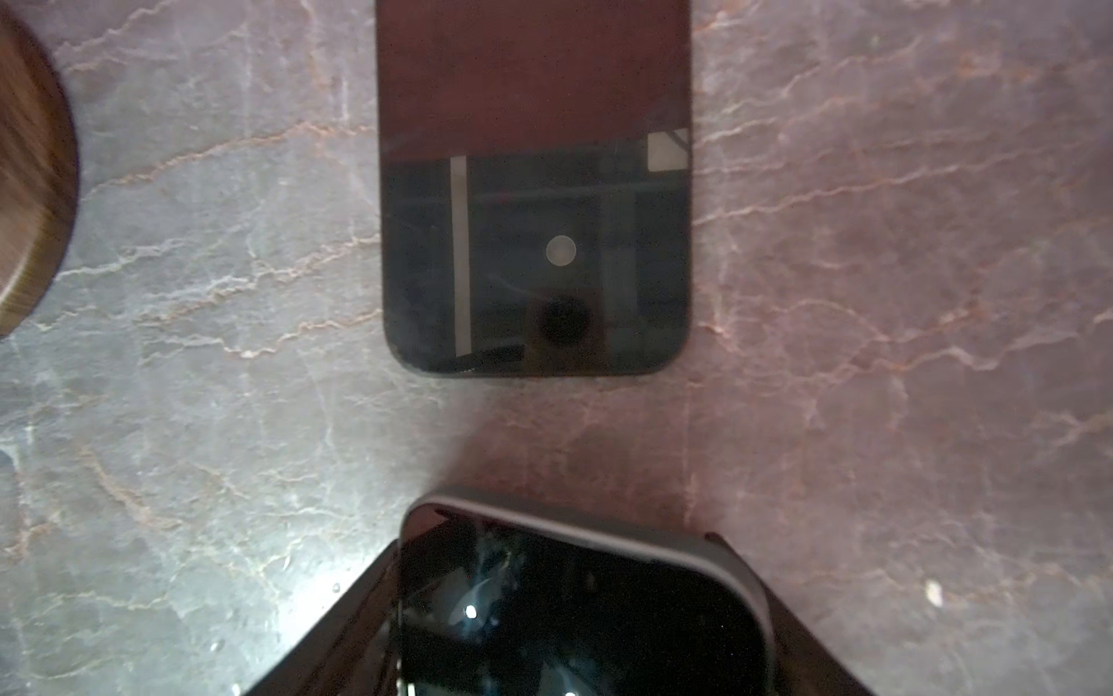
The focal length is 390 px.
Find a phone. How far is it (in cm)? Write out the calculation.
Pixel: (535, 100)
Opposite edges: (380, 187), (690, 187)
Size in pixels = 690 - 380 = 310 px
Actual size ≈ 7.2 cm
Depth = focal length · actual size / size in pixels = 390 · 7.2 / 310 = 9.1 cm
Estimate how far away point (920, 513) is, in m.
0.095
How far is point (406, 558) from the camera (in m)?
0.080
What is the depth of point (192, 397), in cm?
9.9
